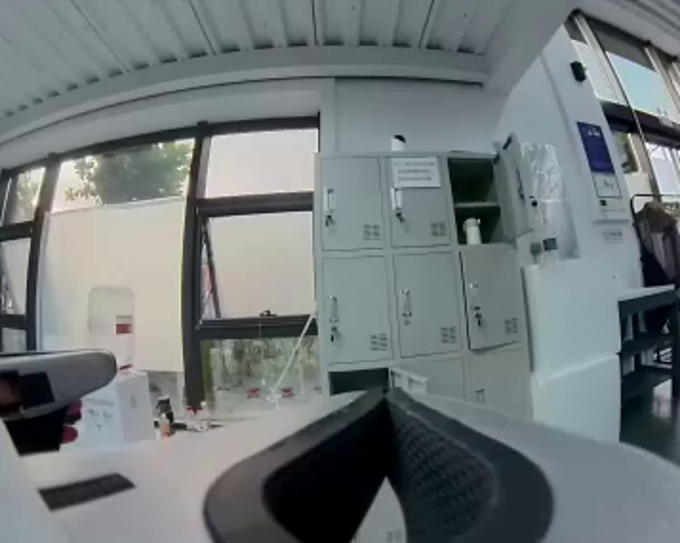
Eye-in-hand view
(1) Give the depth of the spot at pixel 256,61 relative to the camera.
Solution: around 1.64m
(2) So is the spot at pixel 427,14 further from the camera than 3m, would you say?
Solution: no
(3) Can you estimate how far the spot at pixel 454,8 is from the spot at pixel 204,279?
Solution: around 2.43m
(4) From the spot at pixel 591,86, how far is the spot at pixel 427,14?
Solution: around 1.81m
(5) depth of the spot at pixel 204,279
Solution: around 1.95m
